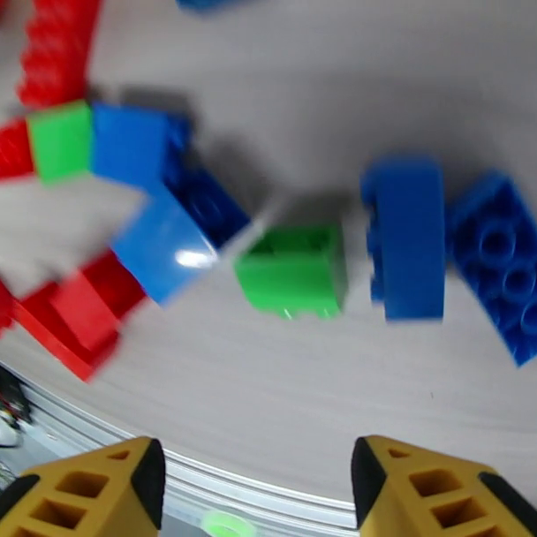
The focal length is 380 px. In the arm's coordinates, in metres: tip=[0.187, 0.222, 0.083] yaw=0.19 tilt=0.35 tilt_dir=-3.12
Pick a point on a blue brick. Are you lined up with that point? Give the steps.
Blue brick: at (403, 187)
Going straight down, the gripper lands at: (329, 322)
Error right in the picture ≈ 0.023 m
Error up in the picture ≈ 0.065 m
Picture right, in the arm's axes = (cos(yaw), sin(yaw)) = (cos(0.19), sin(0.19)) = (0.982, 0.189)
Picture up, in the arm's axes = (-sin(yaw), cos(yaw)) = (-0.189, 0.982)
Move = error right * picture right + error up * picture up = 0.023 * (0.982, 0.189) + 0.065 * (-0.189, 0.982) = (0.010, 0.068) m
Target = tip + move = (0.187, 0.222) + (0.010, 0.068) = (0.197, 0.290) m
Distance to move = sqrt(0.010^2 + 0.068^2) = 0.069 m
Lined up (within 0.02 m)? 0.069 >= 0.02, so no
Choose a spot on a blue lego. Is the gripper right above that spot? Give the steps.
Blue lego: at (501, 254)
Going straight down, the gripper lands at: (329, 322)
Error right in the picture ≈ 0.058 m
Error up in the picture ≈ 0.047 m
Picture right, in the arm's axes = (cos(yaw), sin(yaw)) = (cos(0.19), sin(0.19)) = (0.982, 0.189)
Picture up, in the arm's axes = (-sin(yaw), cos(yaw)) = (-0.189, 0.982)
Move = error right * picture right + error up * picture up = 0.058 * (0.982, 0.189) + 0.047 * (-0.189, 0.982) = (0.048, 0.057) m
Target = tip + move = (0.187, 0.222) + (0.048, 0.057) = (0.235, 0.279) m
Distance to move = sqrt(0.048^2 + 0.057^2) = 0.075 m
Lined up (within 0.02 m)? 0.075 >= 0.02, so no
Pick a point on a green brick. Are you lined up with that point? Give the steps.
Green brick: at (62, 129)
Going straight down, the gripper lands at: (329, 322)
Error right in the picture ≈ -0.113 m
Error up in the picture ≈ 0.085 m
Picture right, in the arm's axes = (cos(yaw), sin(yaw)) = (cos(0.19), sin(0.19)) = (0.982, 0.189)
Picture up, in the arm's axes = (-sin(yaw), cos(yaw)) = (-0.189, 0.982)
Move = error right * picture right + error up * picture up = -0.113 * (0.982, 0.189) + 0.085 * (-0.189, 0.982) = (-0.127, 0.062) m
Target = tip + move = (0.187, 0.222) + (-0.127, 0.062) = (0.060, 0.284) m
Distance to move = sqrt((-0.127)^2 + 0.062^2) = 0.141 m
Lined up (within 0.02 m)? 0.141 >= 0.02, so no
